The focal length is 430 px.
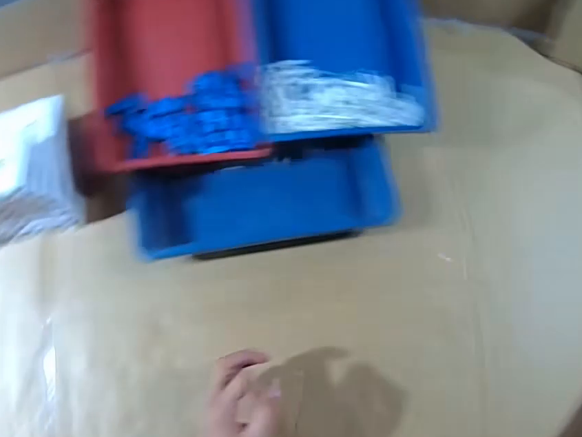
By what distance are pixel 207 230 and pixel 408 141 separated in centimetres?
32.9

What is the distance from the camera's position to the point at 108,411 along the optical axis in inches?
19.55

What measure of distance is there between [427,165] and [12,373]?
71.0 centimetres

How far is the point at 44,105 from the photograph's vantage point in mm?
542

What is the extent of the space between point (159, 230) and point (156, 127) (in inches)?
5.77

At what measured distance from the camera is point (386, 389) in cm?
50.7

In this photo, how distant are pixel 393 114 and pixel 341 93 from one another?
0.250 ft

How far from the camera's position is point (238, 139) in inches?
22.95

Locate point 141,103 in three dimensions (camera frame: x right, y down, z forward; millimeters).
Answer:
(-205, -168, 560)

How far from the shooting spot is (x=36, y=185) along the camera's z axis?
0.472 metres

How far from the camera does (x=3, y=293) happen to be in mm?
549

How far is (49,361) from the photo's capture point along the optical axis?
516mm

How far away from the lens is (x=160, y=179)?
589mm

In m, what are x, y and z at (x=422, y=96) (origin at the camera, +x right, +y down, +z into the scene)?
(0.189, -0.178, 0.573)

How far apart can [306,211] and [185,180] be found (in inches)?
6.98

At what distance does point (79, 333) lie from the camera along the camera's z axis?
53.2 centimetres

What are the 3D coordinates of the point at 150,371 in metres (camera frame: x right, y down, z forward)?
(-0.187, 0.202, 0.518)
